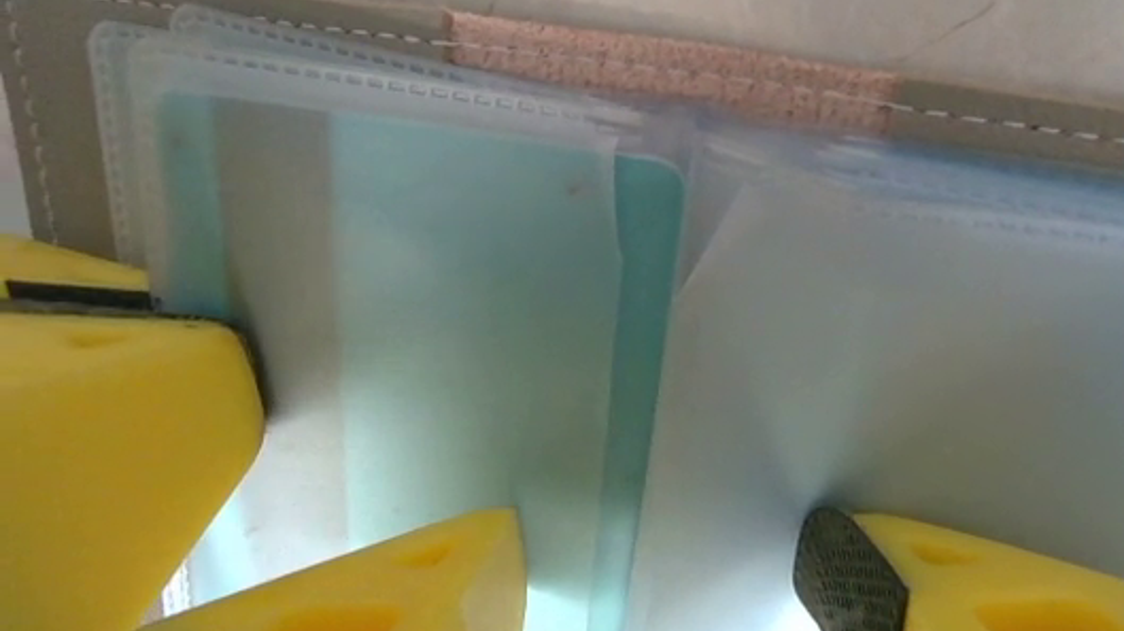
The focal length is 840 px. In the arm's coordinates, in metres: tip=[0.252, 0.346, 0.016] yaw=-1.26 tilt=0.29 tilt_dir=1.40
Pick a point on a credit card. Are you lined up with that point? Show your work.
Credit card: at (426, 298)
Spot straight below the gripper: (683, 551)
Gap right in the image ≈ -0.026 m
Gap up in the image ≈ 0.029 m
Image right, in the arm's axes = (cos(yaw), sin(yaw)) = (cos(-1.26), sin(-1.26)) = (0.306, -0.952)
Image up, in the arm's axes = (-sin(yaw), cos(yaw)) = (0.952, 0.306)
Move = gap right * image right + gap up * image up = -0.026 * (0.306, -0.952) + 0.029 * (0.952, 0.306) = (0.020, 0.034) m
Target = tip + move = (0.252, 0.346) + (0.020, 0.034) = (0.272, 0.380) m
Distance to move = sqrt(0.020^2 + 0.034^2) = 0.039 m
Lined up (within 0.02 m)? 0.039 >= 0.02, so no
